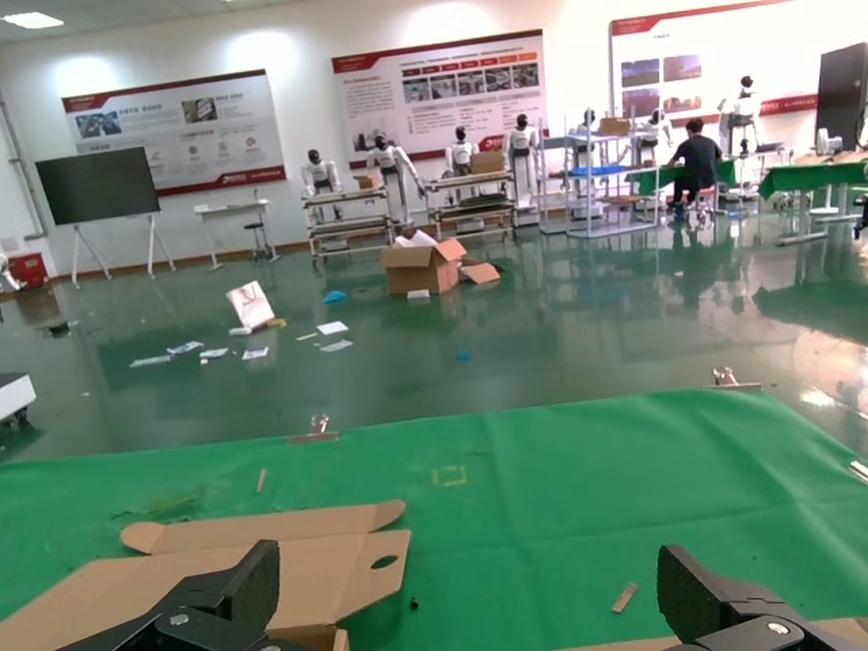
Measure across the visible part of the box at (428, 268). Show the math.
Actual size ≈ 58.8 cm
Opposite edges: (387, 273), (457, 265)
Apparent size = √((457 − 387)² + (273 − 265)²) = 70 px
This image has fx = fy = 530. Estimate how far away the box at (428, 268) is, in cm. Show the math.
Distance = focal length × actual size / apparent size = 530 × 58.8 / 70 = 445.2 cm
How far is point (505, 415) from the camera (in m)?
0.749
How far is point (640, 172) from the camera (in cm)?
610.3
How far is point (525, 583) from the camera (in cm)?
45.4
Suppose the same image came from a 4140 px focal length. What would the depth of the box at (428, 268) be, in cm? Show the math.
Distance = focal length × actual size / apparent size = 4140 × 58.8 / 70 = 3477.6 cm
